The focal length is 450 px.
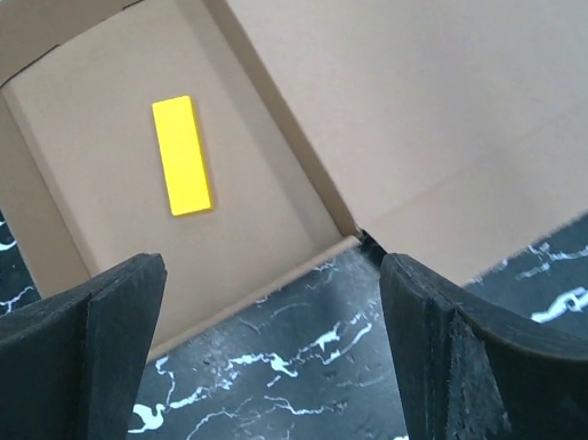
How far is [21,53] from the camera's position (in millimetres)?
339

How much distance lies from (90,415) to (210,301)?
0.232 metres

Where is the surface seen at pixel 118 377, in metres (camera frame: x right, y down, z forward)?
(-0.043, 0.039, 0.111)

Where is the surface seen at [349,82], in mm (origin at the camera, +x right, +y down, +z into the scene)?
(35, -87, 282)

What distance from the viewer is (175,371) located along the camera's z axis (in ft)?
1.060

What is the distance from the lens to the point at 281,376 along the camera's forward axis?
0.319 m

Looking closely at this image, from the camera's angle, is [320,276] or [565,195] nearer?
[565,195]

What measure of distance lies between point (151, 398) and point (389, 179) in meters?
0.227

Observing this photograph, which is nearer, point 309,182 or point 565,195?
point 565,195

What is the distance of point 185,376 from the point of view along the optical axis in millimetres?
322

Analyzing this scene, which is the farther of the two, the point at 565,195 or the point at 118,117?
the point at 118,117

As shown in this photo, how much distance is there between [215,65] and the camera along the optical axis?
348 mm

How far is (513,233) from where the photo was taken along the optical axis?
259mm

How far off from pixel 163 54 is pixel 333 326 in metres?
0.247

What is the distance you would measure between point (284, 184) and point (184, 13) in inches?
6.38

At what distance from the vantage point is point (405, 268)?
125 mm

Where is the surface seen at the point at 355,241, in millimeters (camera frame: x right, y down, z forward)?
(37, 12, 268)

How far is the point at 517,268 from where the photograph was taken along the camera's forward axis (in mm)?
320

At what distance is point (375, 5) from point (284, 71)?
7.5cm

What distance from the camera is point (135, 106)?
13.66 inches

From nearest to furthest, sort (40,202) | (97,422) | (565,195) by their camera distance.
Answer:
1. (97,422)
2. (565,195)
3. (40,202)

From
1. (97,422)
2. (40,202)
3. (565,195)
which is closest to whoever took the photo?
(97,422)

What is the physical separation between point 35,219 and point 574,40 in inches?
14.89
